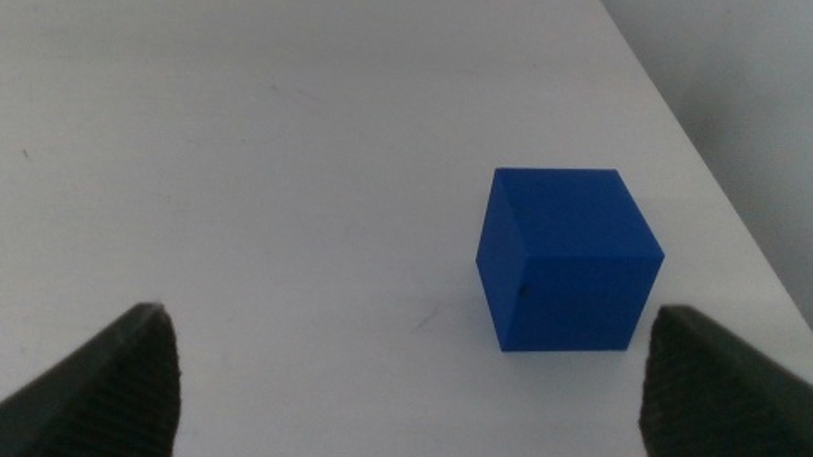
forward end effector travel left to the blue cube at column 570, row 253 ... 141 mm.
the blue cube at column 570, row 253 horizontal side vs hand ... Right.
